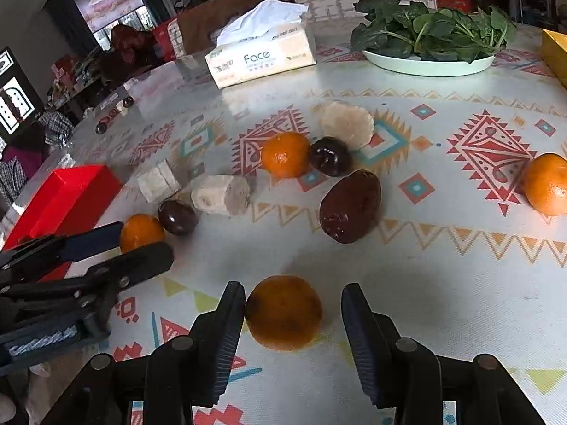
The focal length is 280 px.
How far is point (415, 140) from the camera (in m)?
0.19
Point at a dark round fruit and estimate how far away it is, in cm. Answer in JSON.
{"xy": [330, 155], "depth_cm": 17.2}
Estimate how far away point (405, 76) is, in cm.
25.3
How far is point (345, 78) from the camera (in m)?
0.28
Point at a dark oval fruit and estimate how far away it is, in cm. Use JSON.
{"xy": [347, 211], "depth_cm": 13.8}
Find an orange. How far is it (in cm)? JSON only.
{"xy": [284, 306], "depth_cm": 10.9}
